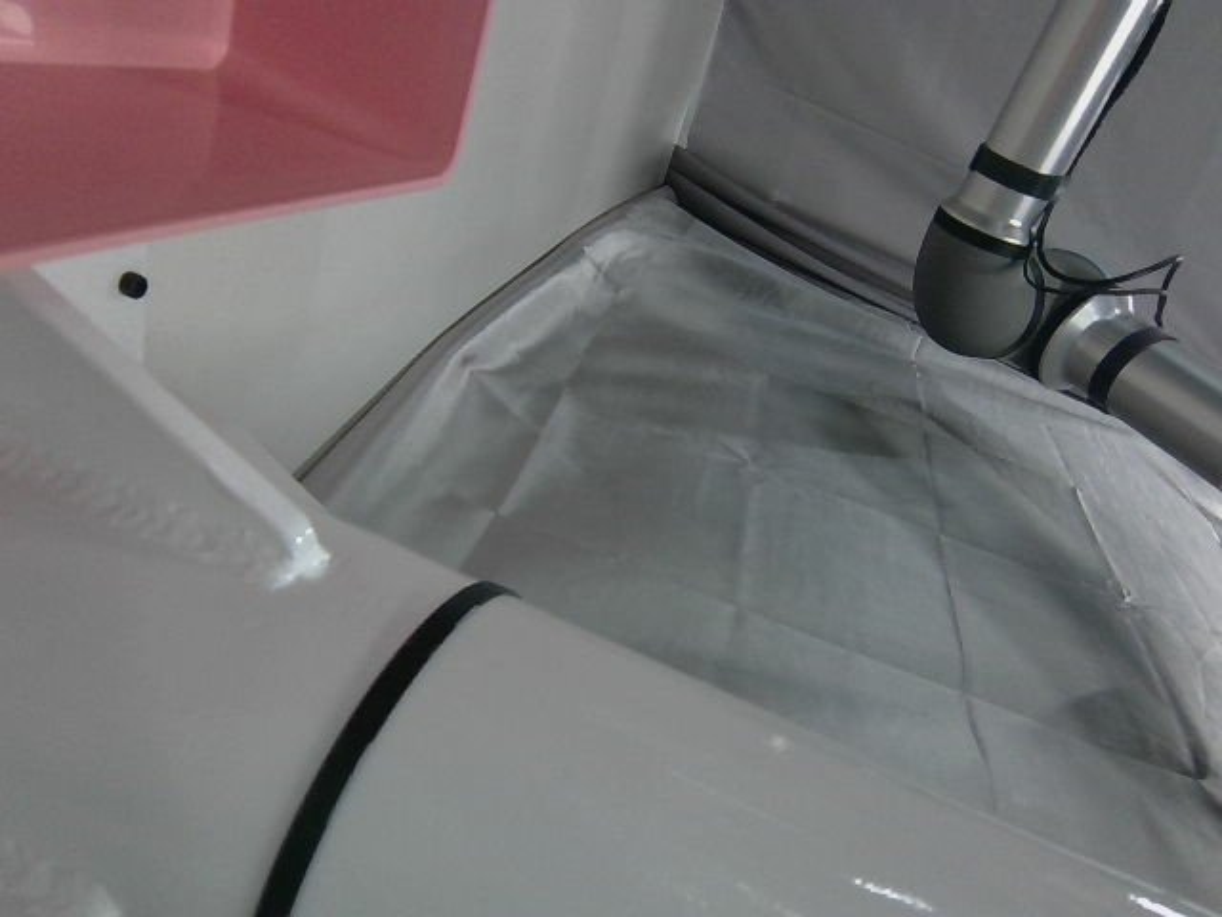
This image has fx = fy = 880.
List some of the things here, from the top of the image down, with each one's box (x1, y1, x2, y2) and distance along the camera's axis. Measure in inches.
1. pink plastic bin: [0, 0, 489, 269]; 10.5 in
2. gray fabric sheet: [687, 0, 1222, 363]; 49.2 in
3. gray fabric sheet: [306, 193, 1222, 907]; 30.9 in

